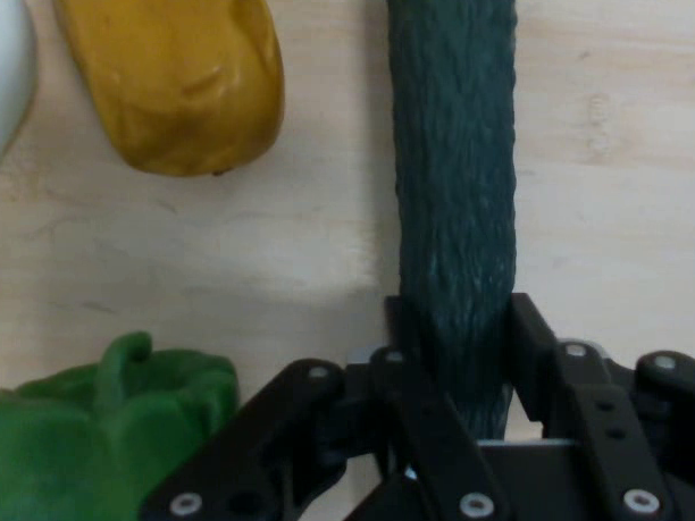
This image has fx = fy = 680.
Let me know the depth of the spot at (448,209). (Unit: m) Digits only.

0.18

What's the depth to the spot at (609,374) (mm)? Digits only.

153

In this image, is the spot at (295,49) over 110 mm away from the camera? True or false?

true

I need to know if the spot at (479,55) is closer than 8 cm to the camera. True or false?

false

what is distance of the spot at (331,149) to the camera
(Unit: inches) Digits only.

9

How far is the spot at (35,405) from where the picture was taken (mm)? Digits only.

160

